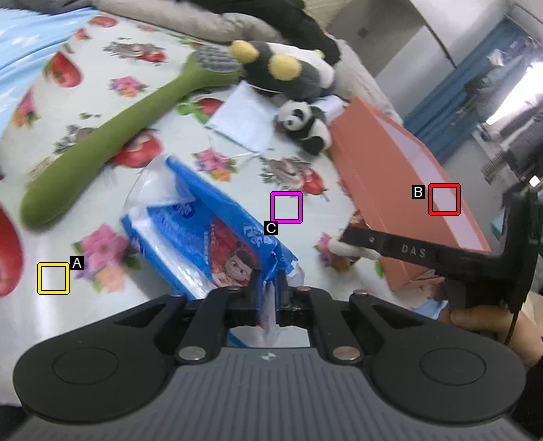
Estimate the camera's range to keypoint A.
Around 13.6 cm
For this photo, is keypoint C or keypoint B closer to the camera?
Keypoint C
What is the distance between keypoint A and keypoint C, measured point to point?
Around 26.5 cm
